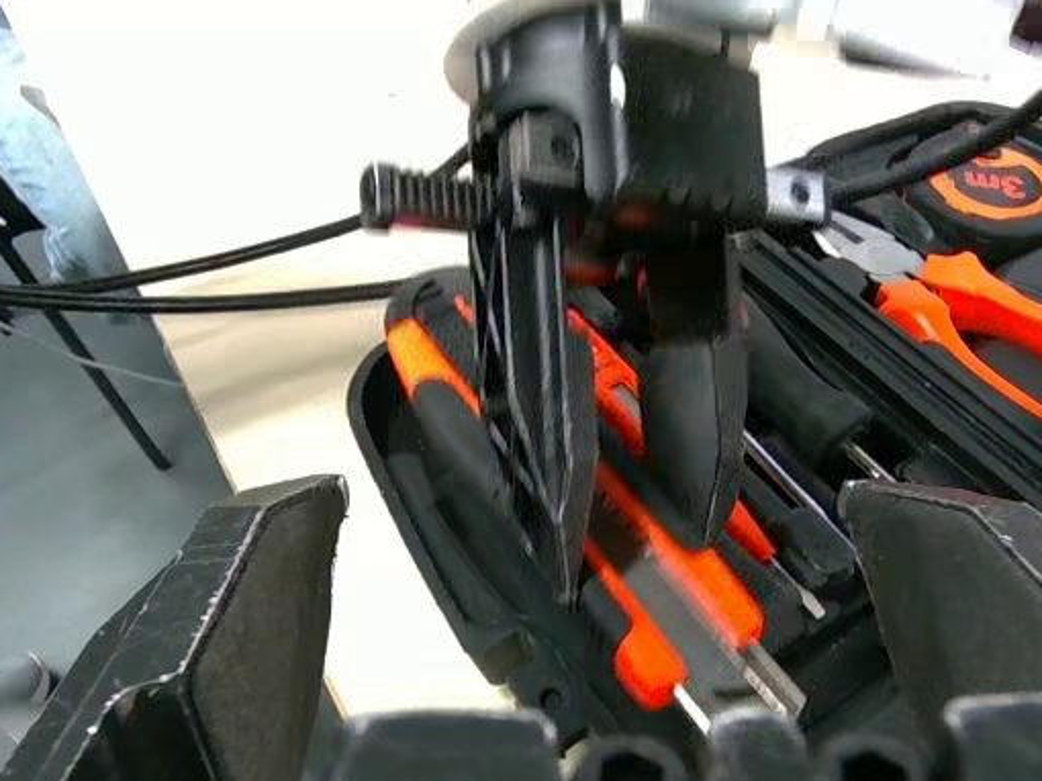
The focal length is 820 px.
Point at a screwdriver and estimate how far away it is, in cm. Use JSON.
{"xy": [822, 422], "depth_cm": 22.4}
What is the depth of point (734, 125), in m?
0.15
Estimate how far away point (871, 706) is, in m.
0.19
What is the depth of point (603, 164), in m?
0.14
